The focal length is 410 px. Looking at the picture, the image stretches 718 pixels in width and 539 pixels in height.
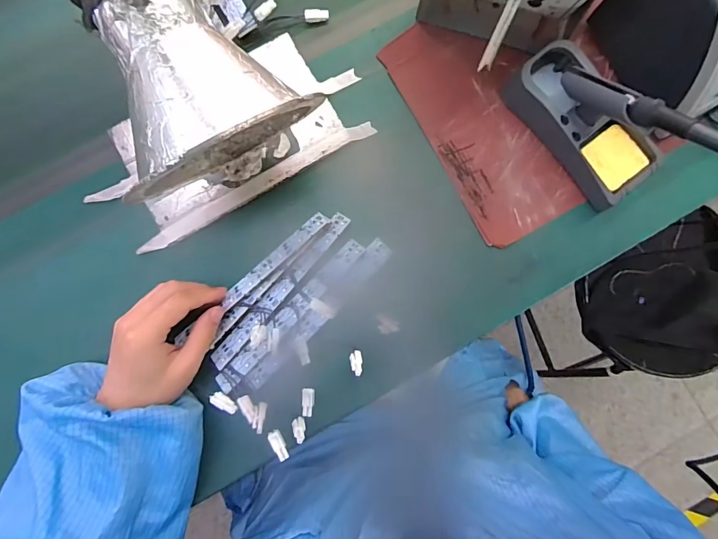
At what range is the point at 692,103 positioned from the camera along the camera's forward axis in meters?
0.39

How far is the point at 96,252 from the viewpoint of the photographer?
1.721 ft

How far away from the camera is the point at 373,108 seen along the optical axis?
44.6 cm

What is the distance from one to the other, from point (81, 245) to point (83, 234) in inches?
0.67

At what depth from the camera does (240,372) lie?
39.8 cm

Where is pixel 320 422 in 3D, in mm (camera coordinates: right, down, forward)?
(-37, 149, 405)

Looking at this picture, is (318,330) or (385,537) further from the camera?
(318,330)

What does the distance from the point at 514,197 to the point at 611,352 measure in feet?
1.57

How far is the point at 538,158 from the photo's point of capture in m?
0.44

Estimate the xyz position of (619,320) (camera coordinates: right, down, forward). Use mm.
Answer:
(460, 90, 730)

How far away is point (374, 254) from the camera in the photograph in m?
0.42

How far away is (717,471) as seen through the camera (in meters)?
1.13

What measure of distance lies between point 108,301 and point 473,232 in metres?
0.51

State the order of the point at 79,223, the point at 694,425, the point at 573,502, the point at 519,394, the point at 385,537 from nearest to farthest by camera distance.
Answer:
the point at 385,537 < the point at 573,502 < the point at 79,223 < the point at 519,394 < the point at 694,425

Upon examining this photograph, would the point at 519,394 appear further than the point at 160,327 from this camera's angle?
Yes

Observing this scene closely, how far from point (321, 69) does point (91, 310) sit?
0.46 meters

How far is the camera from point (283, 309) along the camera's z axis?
409 millimetres

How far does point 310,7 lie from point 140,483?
50.5 centimetres

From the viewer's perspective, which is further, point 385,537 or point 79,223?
point 79,223

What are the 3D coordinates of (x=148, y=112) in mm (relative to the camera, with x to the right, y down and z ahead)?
(-142, -106, 278)

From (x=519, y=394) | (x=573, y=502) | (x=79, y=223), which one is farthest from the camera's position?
(x=519, y=394)

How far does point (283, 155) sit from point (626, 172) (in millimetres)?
355

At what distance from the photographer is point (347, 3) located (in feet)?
1.53
